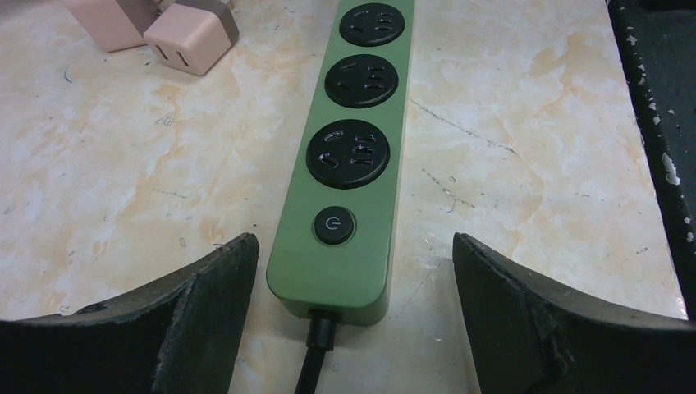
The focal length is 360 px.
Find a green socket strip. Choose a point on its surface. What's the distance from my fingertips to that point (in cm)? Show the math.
Where the fingertips would meet: at (353, 243), depth ≈ 14.9 cm
Green socket strip: at (329, 275), depth ≈ 12.9 cm
Forward = object depth − fingertip depth = 12.9 − 14.9 = -2.0 cm
Right of the fingertips ≈ -0.9 cm
Down from the fingertips ≈ 0.9 cm
Straight-line distance = √(forward² + right² + down²) = √((-2.0)² + (-0.9)² + 0.9²) = 2.4 cm
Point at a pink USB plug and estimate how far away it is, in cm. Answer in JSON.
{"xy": [192, 34], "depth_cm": 21.7}
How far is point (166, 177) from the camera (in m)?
0.195
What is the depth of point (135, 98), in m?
0.230
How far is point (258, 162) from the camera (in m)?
0.194
